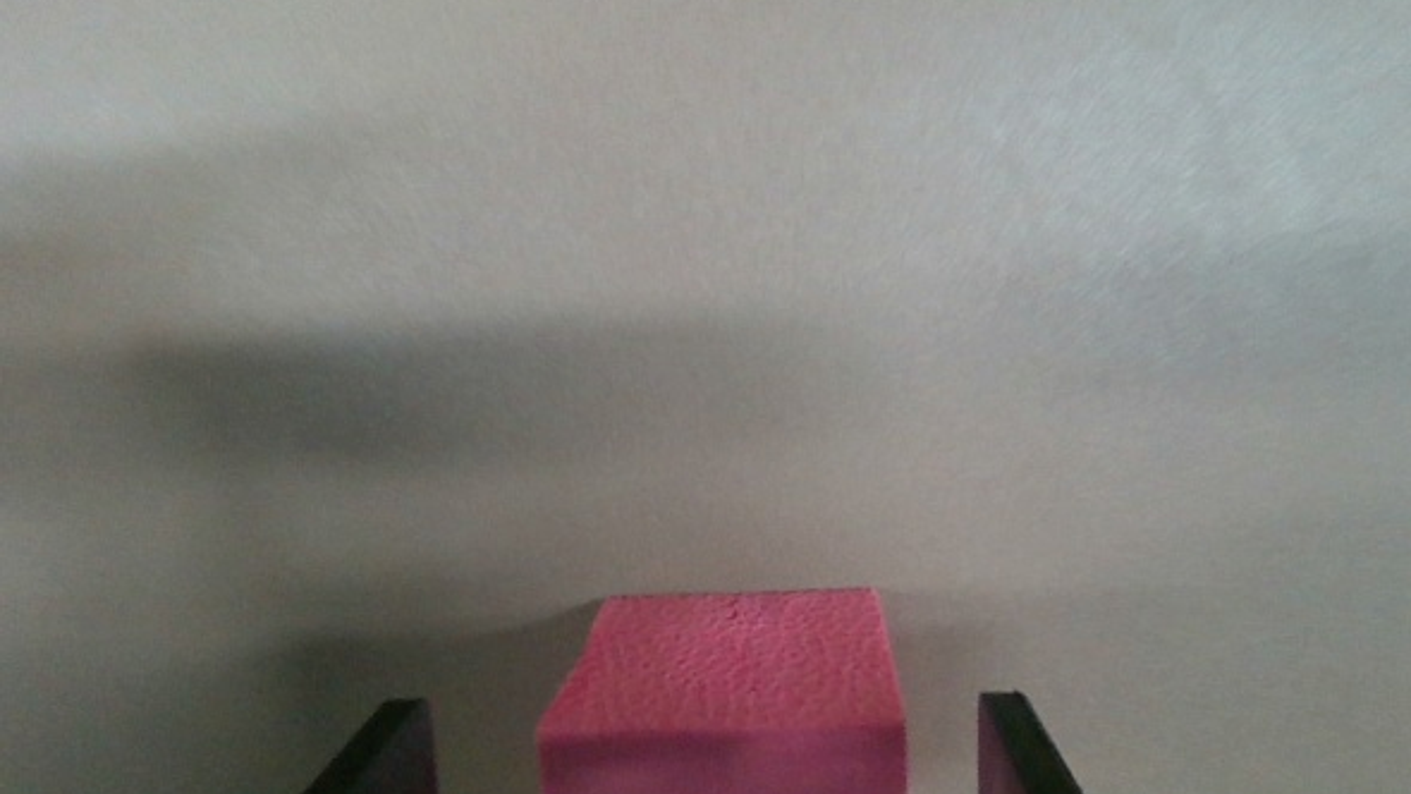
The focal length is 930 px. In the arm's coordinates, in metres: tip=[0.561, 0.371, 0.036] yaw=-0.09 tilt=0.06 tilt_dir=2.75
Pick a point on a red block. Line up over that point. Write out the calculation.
Red block: at (725, 761)
Going straight down, the gripper lands at: (710, 706)
Error right in the image ≈ 0.005 m
Error up in the image ≈ 0.002 m
Image right, in the arm's axes = (cos(yaw), sin(yaw)) = (cos(-0.09), sin(-0.09)) = (0.996, -0.090)
Image up, in the arm's axes = (-sin(yaw), cos(yaw)) = (0.090, 0.996)
Move = error right · image right + error up · image up = 0.005 · (0.996, -0.090) + 0.002 · (0.090, 0.996) = (0.005, 0.002) m
New position = tip + move = (0.561, 0.371) + (0.005, 0.002) = (0.566, 0.373) m
Distance to move = √(0.005² + 0.002²) = 0.005 m
Lined up before the move (within 0.02 m)? 0.005 < 0.02, so yes
